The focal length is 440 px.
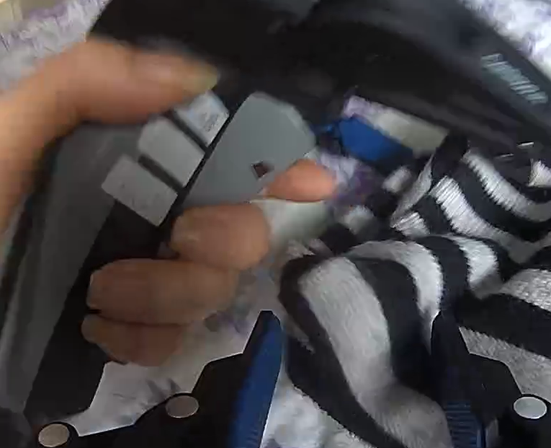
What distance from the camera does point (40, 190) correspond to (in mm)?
99

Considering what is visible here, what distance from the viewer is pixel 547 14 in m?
0.371

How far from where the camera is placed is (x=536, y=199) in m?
0.173

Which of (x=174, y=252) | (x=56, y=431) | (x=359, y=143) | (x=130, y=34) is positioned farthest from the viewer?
(x=359, y=143)

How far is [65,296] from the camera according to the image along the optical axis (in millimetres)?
102

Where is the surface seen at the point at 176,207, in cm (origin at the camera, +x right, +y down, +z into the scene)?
(-2.6, -0.4, 11.6)

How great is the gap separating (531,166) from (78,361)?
192mm

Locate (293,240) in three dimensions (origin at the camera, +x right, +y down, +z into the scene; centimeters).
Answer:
(0.8, 0.7, 19.7)

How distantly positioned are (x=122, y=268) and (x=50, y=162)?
0.032 m

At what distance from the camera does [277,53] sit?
0.330ft

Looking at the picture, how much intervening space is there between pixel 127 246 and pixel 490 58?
0.350 ft

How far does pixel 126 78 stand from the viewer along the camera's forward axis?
0.094 meters

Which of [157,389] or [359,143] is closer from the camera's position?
[157,389]

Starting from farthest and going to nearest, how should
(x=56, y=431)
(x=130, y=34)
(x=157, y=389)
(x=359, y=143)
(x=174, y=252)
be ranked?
(x=359, y=143), (x=157, y=389), (x=174, y=252), (x=130, y=34), (x=56, y=431)

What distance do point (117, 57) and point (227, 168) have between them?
0.044 m

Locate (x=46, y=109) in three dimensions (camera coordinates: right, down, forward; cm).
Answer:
(-5.5, -2.6, 9.2)

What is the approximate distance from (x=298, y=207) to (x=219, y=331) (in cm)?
7.4

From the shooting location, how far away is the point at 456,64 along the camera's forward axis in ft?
0.321

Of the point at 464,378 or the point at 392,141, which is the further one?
the point at 392,141

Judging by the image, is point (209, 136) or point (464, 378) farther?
point (209, 136)

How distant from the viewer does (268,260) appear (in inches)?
7.50

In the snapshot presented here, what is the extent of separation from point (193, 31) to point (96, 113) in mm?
30

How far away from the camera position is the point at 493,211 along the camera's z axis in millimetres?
169
